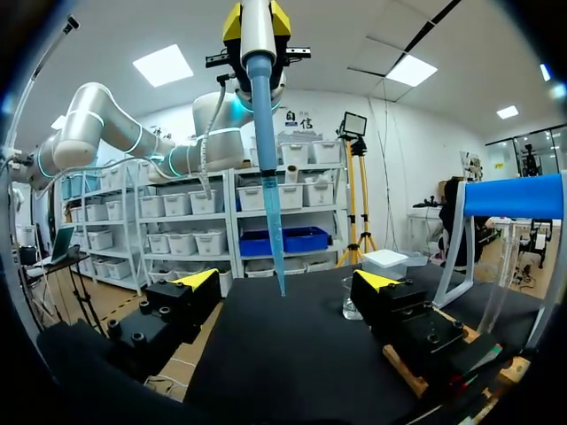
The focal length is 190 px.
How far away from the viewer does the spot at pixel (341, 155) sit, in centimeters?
Approximately 185.7 cm.
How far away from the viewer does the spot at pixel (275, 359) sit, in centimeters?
Approximately 22.7 cm.
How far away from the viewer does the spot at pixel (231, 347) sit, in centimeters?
Approximately 25.5 cm.
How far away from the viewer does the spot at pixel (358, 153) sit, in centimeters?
Approximately 193.2 cm.
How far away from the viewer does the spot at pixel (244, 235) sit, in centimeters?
Approximately 211.7 cm.
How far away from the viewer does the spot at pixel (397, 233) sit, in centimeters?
Approximately 243.6 cm.
